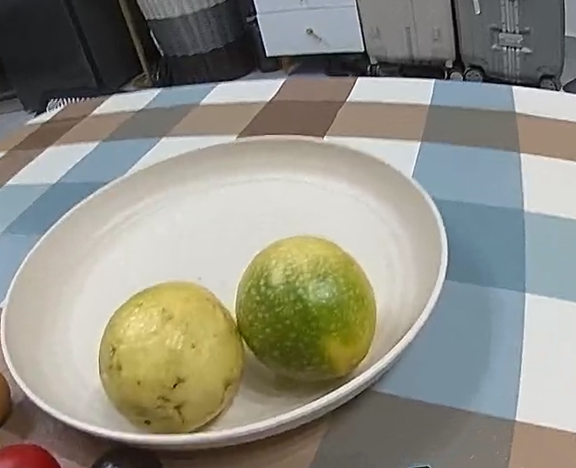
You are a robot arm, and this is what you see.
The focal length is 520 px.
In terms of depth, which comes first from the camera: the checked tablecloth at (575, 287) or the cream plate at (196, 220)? The checked tablecloth
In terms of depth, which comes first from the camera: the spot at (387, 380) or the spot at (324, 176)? The spot at (387, 380)
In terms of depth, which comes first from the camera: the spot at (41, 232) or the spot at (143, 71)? The spot at (41, 232)
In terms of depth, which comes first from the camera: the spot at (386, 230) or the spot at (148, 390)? The spot at (148, 390)
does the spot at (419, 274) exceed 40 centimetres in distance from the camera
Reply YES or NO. NO
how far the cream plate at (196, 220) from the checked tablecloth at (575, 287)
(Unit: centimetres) 21.9 centimetres
